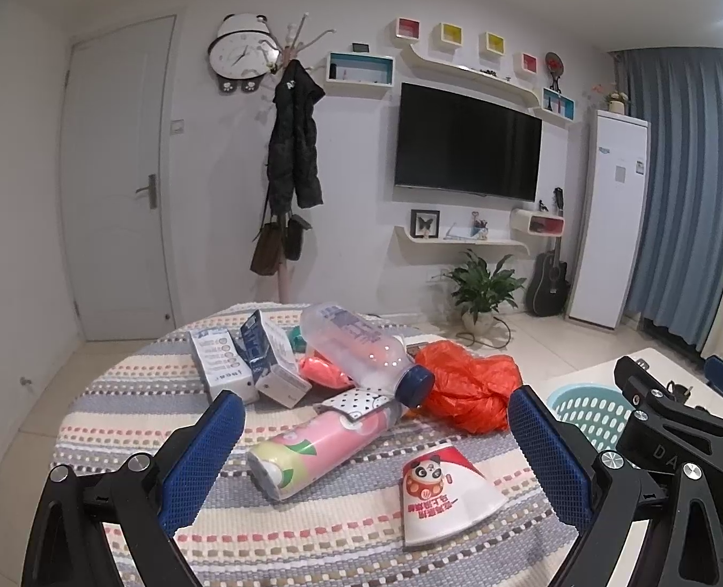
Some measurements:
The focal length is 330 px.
(1) Where along the depth axis is point <338, 154>, counting from the camera, in m?
Solution: 1.72 metres.
(2) Which is closer to where the photo was taken from, point <245, 97> or point <631, 296>?
Solution: Point <245, 97>.
(3) Is the distance from the camera to point <166, 120> smaller than the distance from the camera to point <396, 240>? (Y/N)
Solution: Y.
(4) i need the depth for point <459, 67>
Give it in m.
Solution: 1.56 metres.
(5) I'd like the distance from the camera to point <442, 63>. Give it in m.
Solution: 1.53 metres.
